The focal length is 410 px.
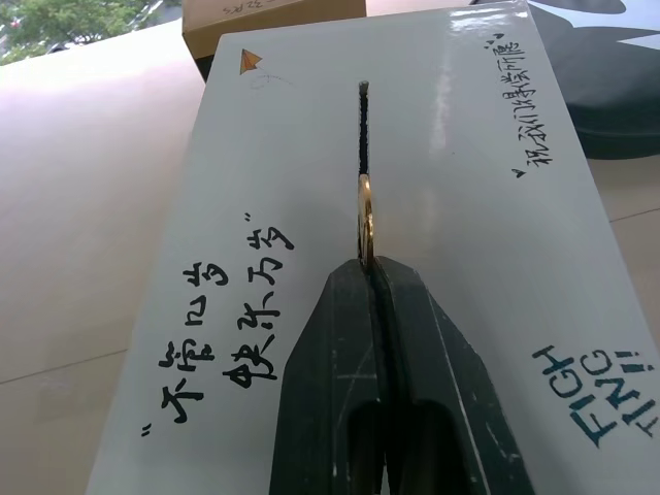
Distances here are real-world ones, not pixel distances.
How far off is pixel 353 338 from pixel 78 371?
0.717 feet

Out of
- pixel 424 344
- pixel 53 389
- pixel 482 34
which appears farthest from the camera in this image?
pixel 53 389

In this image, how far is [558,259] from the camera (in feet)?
0.334

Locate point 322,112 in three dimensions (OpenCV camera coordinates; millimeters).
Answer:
(-3, -47, 137)

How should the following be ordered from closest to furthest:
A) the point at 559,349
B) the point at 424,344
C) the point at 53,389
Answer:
1. the point at 424,344
2. the point at 559,349
3. the point at 53,389

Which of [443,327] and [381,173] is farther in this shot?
[381,173]

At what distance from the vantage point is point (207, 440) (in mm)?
87

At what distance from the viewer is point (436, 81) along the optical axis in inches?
5.38

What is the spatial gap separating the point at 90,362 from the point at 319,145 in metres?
0.190

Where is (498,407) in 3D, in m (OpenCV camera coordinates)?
(0.025, 0.023, 0.060)

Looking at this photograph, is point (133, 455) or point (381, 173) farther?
point (381, 173)

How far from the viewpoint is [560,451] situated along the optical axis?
8.0 cm

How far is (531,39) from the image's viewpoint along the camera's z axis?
0.140 m

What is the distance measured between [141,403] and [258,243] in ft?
0.161

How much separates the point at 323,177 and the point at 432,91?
0.049 m

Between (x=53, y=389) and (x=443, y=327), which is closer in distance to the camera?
(x=443, y=327)

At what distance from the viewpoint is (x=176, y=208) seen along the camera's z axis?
0.125 m

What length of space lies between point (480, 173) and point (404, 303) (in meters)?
0.066

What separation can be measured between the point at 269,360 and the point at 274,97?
94 mm

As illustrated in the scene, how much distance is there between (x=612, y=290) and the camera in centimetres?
9.5

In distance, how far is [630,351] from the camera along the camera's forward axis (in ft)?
0.285

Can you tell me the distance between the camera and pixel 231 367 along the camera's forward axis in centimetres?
9.6

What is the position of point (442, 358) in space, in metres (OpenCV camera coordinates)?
(0.018, 0.017, 0.064)
